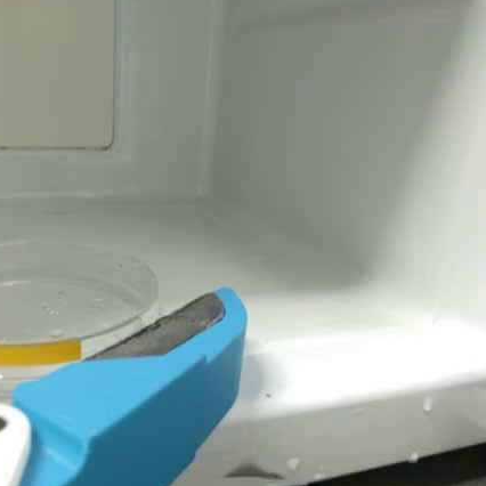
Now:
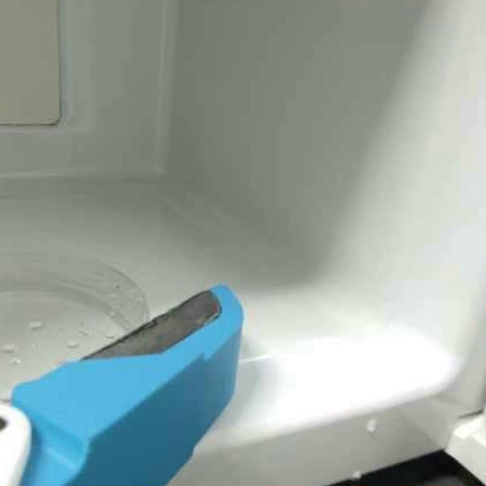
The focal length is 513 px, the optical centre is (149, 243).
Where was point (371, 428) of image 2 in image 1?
[427, 407]
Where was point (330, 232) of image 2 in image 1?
[377, 236]
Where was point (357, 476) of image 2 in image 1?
[414, 458]
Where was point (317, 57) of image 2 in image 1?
[361, 76]
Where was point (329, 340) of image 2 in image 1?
[381, 332]
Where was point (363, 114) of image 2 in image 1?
[407, 123]
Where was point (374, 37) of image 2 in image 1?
[416, 53]
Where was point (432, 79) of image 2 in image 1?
[473, 85]
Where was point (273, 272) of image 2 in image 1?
[321, 277]
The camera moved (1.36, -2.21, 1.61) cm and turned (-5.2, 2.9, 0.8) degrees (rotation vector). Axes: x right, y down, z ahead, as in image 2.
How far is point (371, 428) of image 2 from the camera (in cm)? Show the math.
In image 1: (427, 407)
Lens distortion: small
With the camera's turn undone = (427, 407) rotated by (5.2, -2.9, -0.8) degrees = (390, 350)
Shift in y = 350 - 428 = -78 px
Pixels from centre = 350 - 243 = 107 px
Depth = (focal length * move down - pixels from centre * move ahead) / shift = (513 * (-2.21) - 107 * 1.61) / (-78) = (-1133.73 - 172.27) / (-78) = -1306 / (-78) = 16.7 cm
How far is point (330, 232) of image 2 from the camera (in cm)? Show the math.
In image 1: (377, 236)
Lens distortion: small
With the camera's turn undone = (377, 236) rotated by (5.2, -2.9, -0.8) degrees = (347, 187)
Shift in y = 187 - 232 = -45 px
Pixels from centre = 187 - 243 = -56 px
Depth = (focal length * move down - pixels from centre * move ahead) / shift = (513 * (-2.21) - (-56) * 1.61) / (-45) = (-1133.73 - (-90.16)) / (-45) = -1043.57 / (-45) = 23.2 cm
